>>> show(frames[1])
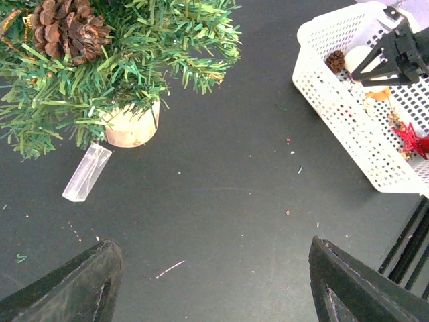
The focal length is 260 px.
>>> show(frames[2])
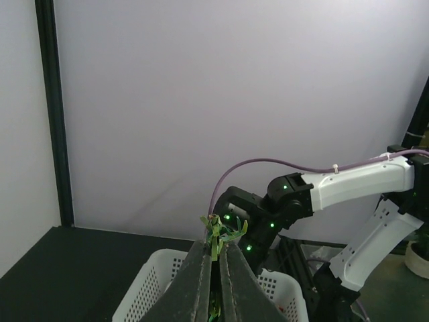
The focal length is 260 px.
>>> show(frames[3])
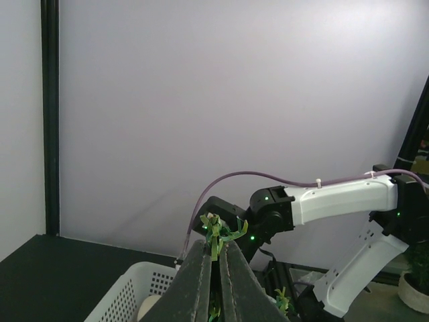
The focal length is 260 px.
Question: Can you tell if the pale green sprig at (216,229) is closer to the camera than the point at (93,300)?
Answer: Yes

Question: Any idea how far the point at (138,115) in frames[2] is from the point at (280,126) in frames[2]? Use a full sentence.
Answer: The actual distance between the point at (138,115) in frames[2] and the point at (280,126) in frames[2] is close to 40.8 centimetres.

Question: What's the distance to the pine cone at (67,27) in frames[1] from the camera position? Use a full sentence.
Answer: The depth of the pine cone at (67,27) in frames[1] is 15.1 centimetres.

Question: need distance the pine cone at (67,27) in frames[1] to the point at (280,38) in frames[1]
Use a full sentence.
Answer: The distance from the pine cone at (67,27) in frames[1] to the point at (280,38) in frames[1] is 50.5 centimetres.

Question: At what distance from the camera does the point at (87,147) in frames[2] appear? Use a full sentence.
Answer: The z-distance from the camera to the point at (87,147) in frames[2] is 79.5 centimetres.

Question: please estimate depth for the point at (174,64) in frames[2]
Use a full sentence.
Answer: Measured from the camera, the point at (174,64) in frames[2] is 70.0 centimetres away.

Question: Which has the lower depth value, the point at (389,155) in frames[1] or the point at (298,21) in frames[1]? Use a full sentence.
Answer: Checking the point at (389,155) in frames[1] against the point at (298,21) in frames[1], the one with less depth is the point at (389,155) in frames[1].

